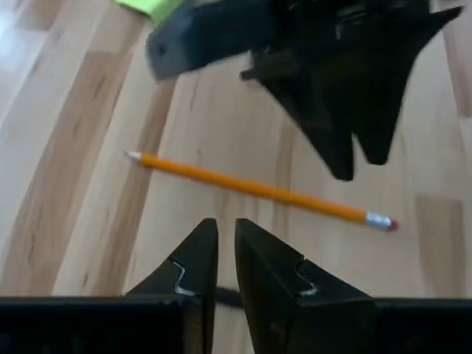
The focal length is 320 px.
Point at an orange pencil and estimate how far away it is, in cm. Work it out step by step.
Location: (260, 193)
Edge pixels: (125, 154), (396, 226)
Size in pixels = sqrt((396 - 125)^2 + (226 - 154)^2) = 280 px
Physical size: about 20.1 cm
Distance = focal length * physical size / size in pixels = 320 * 20.1 / 280 = 23.0 cm
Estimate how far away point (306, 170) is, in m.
0.24
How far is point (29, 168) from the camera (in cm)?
24.4
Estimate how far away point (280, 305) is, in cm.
6.3
